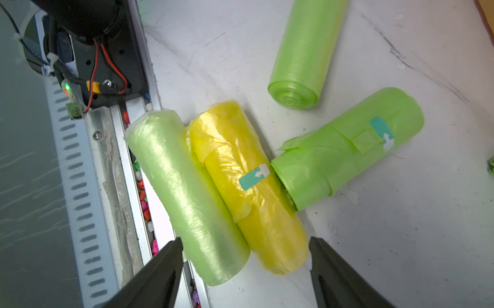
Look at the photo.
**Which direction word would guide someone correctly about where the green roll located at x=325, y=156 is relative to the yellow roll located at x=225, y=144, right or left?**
Right.

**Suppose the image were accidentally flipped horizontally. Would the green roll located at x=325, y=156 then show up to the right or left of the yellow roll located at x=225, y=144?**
Left.

